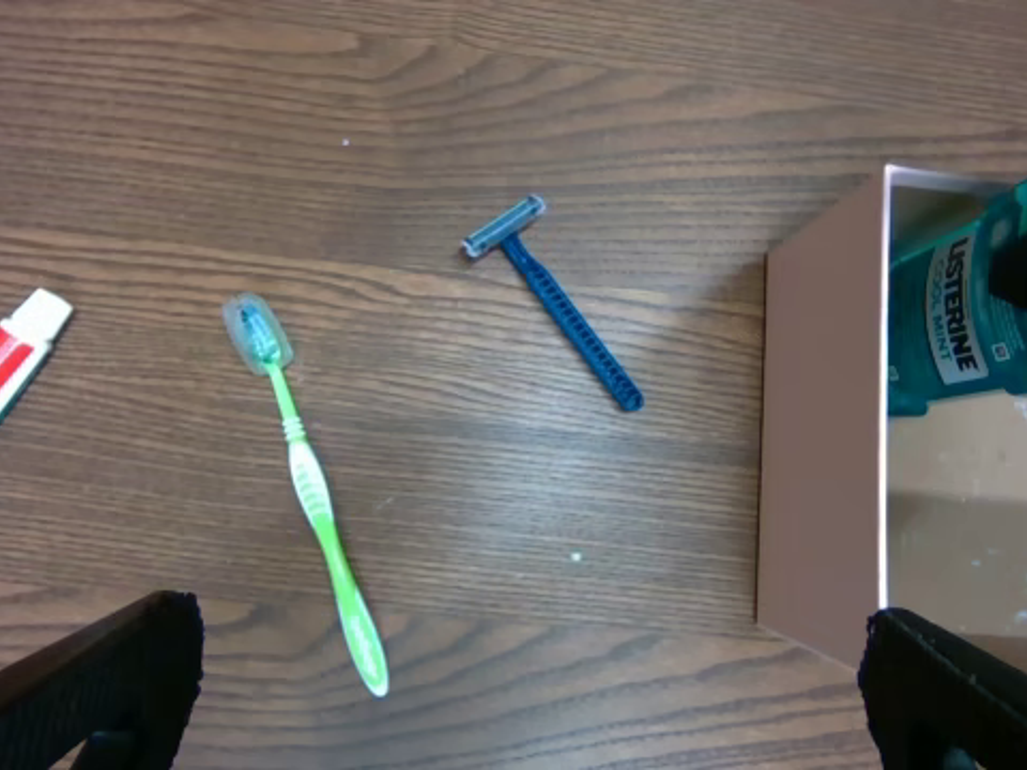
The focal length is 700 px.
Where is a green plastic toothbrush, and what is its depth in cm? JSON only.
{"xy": [253, 328], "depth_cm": 30.4}
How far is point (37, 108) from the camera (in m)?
0.33
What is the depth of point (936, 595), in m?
0.34
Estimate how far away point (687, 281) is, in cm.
35.0
